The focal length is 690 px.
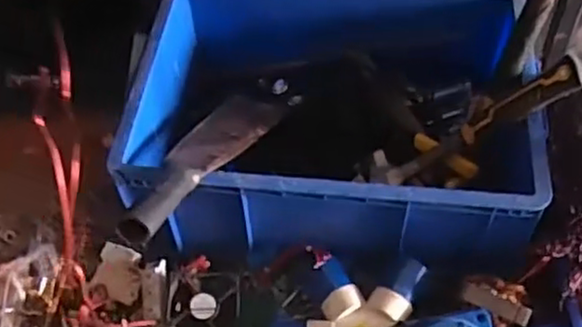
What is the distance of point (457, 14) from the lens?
3.164 feet

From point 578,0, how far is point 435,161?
404 millimetres

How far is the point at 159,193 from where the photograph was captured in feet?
2.215

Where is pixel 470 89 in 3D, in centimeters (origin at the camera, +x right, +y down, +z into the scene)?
(27.4, -11.3, 104.5)

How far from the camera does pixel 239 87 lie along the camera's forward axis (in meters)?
1.033

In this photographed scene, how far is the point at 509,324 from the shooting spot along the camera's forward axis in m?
0.765

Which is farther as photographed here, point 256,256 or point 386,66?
point 386,66

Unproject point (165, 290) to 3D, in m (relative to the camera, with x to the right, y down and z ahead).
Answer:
(-0.149, 0.150, 0.817)

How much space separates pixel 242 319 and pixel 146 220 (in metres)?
0.247

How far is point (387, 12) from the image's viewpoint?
986 mm

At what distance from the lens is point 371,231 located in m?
0.794

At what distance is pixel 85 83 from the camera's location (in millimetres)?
1621

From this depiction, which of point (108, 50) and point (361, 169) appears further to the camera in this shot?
point (108, 50)

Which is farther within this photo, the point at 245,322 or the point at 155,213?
the point at 245,322

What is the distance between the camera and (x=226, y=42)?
3.341 feet

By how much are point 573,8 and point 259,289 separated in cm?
65.7

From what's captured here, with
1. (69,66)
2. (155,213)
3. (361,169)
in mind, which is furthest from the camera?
(69,66)

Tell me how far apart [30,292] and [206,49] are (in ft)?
1.401

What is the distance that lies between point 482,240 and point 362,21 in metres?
0.387

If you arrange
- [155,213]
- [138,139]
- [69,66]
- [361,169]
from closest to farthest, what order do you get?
[155,213] < [138,139] < [361,169] < [69,66]

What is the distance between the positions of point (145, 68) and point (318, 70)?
0.269 metres

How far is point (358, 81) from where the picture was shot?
0.998m

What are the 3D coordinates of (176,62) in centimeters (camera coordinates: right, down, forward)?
(-15.4, -13.7, 94.7)
